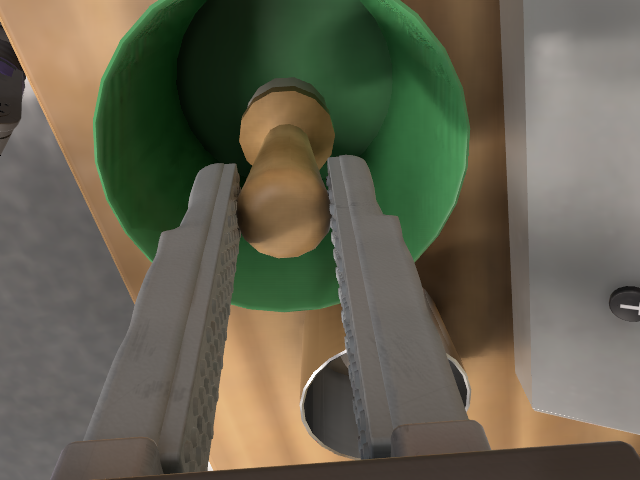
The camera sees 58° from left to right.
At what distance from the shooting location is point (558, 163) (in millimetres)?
237

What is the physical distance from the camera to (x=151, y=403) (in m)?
0.084

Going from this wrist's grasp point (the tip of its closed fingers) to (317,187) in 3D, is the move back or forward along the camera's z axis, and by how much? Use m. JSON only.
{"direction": "back", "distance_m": 0.019}

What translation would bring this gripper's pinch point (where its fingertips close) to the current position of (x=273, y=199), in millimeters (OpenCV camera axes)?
(-1, 5, -22)

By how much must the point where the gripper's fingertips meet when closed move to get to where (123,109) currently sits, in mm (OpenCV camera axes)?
(-56, -28, 27)

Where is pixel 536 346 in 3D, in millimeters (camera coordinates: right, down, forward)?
(112, 55, 296)

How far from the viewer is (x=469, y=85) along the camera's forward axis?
0.873 feet

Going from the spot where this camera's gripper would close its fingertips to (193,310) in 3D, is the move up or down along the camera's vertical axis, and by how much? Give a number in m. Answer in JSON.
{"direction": "down", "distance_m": 0.029}

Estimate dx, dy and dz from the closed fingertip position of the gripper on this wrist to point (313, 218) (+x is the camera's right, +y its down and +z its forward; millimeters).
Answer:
(9, 10, -19)

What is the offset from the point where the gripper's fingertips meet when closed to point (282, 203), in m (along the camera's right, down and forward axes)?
(0.001, 0.006, -0.021)

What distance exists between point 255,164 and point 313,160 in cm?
1.7

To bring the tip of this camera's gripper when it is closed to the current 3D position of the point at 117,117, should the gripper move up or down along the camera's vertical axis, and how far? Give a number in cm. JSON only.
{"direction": "up", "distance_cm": 2.5}

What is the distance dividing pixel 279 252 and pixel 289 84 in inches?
3.08

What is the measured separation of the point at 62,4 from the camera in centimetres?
24.0

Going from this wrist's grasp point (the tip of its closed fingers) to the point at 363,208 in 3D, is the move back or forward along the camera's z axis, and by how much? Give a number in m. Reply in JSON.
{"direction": "back", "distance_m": 0.034}

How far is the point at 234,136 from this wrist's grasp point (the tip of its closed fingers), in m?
0.113

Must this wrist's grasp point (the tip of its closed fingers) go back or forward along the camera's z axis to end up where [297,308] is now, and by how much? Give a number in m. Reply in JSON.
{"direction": "forward", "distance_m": 0.047}

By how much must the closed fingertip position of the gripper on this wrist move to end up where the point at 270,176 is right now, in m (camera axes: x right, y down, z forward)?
(-0.002, 0.000, -0.021)

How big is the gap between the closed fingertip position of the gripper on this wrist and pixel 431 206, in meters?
0.065
